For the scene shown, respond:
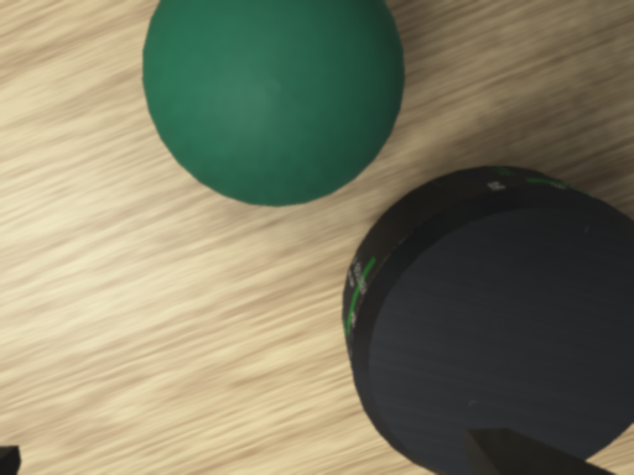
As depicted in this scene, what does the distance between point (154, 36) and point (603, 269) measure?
114 mm

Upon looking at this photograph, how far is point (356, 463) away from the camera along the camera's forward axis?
201mm

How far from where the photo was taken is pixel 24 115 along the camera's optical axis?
16.2cm

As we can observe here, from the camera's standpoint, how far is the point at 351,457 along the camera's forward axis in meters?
0.20

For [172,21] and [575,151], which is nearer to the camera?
[172,21]

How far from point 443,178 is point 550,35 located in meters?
0.05

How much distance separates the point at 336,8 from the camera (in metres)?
0.11

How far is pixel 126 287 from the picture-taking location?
0.584 ft

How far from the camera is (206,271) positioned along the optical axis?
7.00 inches

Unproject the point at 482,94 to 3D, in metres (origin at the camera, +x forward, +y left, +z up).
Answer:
(0.166, -0.045, 0.039)

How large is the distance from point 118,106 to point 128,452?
110 millimetres

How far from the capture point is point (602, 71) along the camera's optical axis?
166 mm

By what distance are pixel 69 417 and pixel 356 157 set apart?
13.2 centimetres

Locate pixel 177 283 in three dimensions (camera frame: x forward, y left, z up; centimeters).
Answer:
(17.9, 4.1, -1.4)

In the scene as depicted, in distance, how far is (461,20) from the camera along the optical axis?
160 mm

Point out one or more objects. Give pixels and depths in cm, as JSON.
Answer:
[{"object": "can", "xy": [493, 316], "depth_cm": 14.8}, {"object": "ball", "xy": [274, 93], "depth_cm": 10.7}]

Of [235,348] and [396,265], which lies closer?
[396,265]

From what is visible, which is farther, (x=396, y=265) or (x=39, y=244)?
(x=39, y=244)
